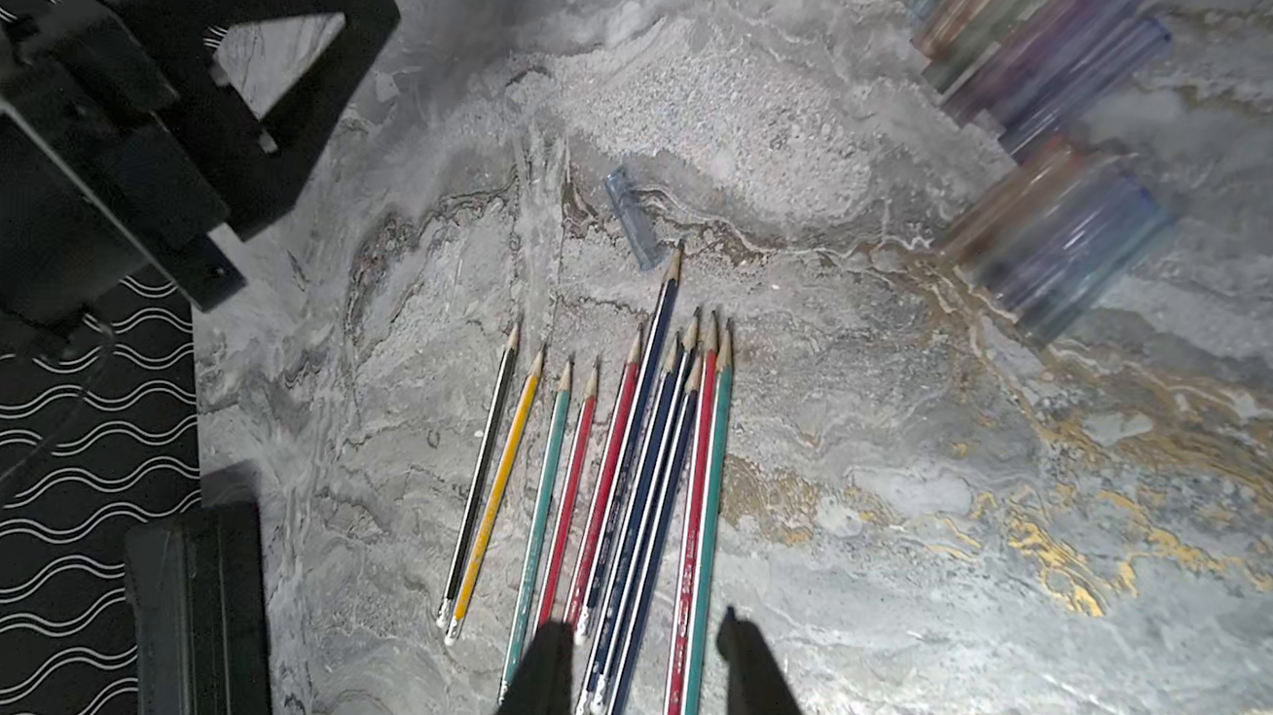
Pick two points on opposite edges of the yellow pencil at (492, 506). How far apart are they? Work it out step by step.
Actual size ≈ 17.8 cm
Edge pixels: (449, 644), (542, 348)
Apparent size = √((542 - 449)² + (644 - 348)²) = 310 px
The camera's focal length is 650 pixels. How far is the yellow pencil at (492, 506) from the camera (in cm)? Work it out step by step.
Distance = focal length · actual size / apparent size = 650 · 17.8 / 310 = 37.3 cm
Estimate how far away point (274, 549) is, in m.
0.56
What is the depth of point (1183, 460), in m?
0.17
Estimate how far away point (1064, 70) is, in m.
0.20
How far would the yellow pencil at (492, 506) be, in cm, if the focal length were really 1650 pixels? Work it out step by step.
Distance = focal length · actual size / apparent size = 1650 · 17.8 / 310 = 94.7 cm
